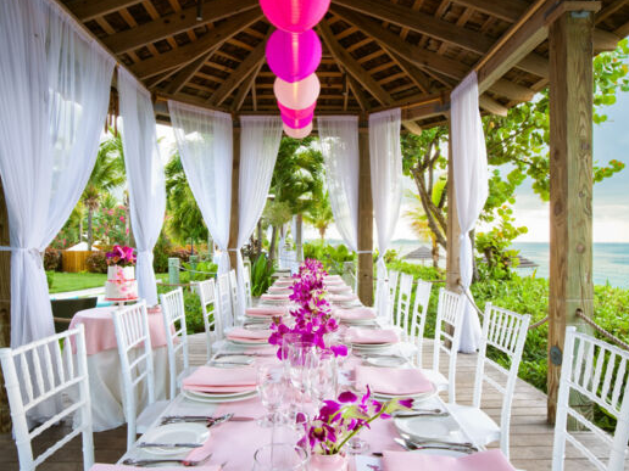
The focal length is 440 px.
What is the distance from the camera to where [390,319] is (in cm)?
397

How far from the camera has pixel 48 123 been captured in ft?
9.44

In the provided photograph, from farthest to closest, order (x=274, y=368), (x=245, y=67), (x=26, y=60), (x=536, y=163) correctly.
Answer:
1. (x=536, y=163)
2. (x=245, y=67)
3. (x=26, y=60)
4. (x=274, y=368)

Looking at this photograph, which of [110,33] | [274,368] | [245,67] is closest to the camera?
[274,368]

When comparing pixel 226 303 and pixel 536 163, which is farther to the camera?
pixel 536 163

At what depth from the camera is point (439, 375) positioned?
8.83 feet

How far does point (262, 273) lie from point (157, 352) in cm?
434

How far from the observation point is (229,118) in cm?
577

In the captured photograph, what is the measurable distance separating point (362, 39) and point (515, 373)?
4299 millimetres

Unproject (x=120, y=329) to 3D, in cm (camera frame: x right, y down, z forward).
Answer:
(-85, 41, 190)

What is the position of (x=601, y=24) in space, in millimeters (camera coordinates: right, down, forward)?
(2141, -1573, 3310)

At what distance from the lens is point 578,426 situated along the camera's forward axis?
115 inches

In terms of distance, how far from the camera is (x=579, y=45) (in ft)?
9.38

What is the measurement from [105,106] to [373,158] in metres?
3.23

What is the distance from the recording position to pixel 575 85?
286cm

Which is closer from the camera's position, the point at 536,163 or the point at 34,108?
the point at 34,108

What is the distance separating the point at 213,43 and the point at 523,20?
9.40 feet

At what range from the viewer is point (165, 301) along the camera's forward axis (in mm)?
2368

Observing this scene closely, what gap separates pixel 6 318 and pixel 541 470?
3.28 m

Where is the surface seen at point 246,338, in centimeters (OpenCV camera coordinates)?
(-35, 54, 228)

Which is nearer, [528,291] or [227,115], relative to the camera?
[227,115]

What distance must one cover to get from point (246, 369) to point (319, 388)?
647mm

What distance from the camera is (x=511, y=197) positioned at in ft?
24.9
